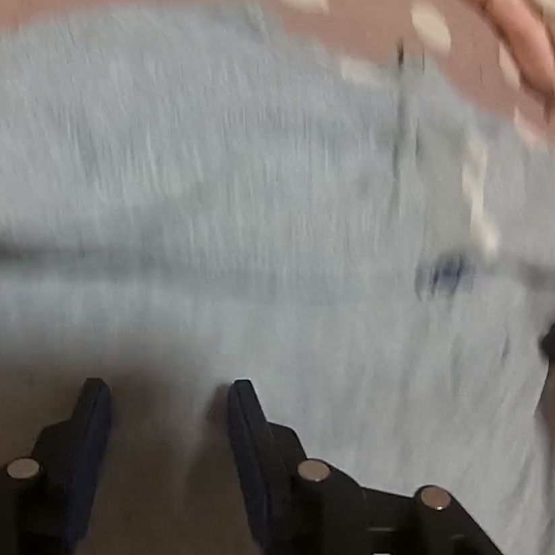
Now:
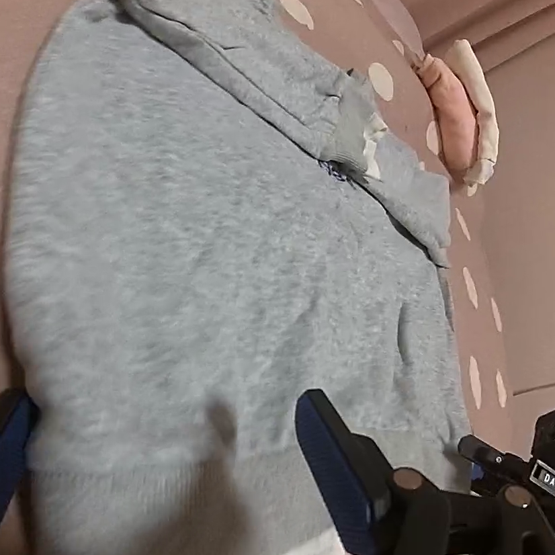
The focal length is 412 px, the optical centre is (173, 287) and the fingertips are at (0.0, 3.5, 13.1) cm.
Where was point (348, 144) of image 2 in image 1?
[450, 230]
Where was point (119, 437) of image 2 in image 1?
out of view
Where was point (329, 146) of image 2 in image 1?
[425, 254]
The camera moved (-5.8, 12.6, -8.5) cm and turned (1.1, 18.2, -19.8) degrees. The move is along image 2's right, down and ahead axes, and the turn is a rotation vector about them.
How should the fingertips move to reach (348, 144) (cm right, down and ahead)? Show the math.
In image 1: (450, 230)
Lens distortion: too large to triangulate
Estimated depth ≈ 28.9 cm
Right of the camera ≈ 13.7 cm
Down from the camera ≈ -11.3 cm
From the fingertips = (right, down, depth) - fingertips = (13.7, -11.3, 28.9) - (0.0, 3.5, 13.1) = (13.7, -14.8, 15.8) cm
Between the fingers? no
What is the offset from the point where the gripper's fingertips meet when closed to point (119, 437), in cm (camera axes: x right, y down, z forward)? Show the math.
In image 1: out of view, so can't triangulate
Estimated depth ≈ 11.1 cm
Right of the camera ≈ -1.5 cm
Down from the camera ≈ 4.3 cm
From the fingertips = (right, down, depth) - fingertips = (-1.5, 4.3, 11.1) - (0.0, 3.5, 13.1) = (-1.5, 0.8, -2.0) cm
Between the fingers? yes
